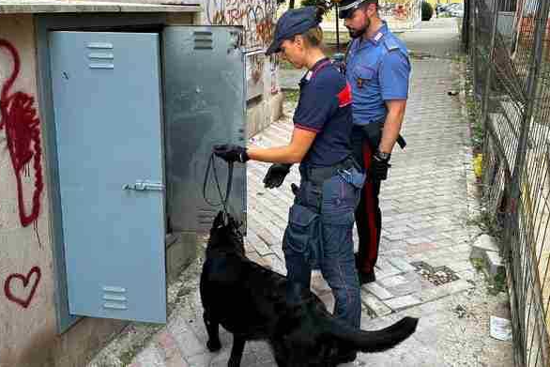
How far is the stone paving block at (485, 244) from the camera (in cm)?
464.1
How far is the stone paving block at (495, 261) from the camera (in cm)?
432.4
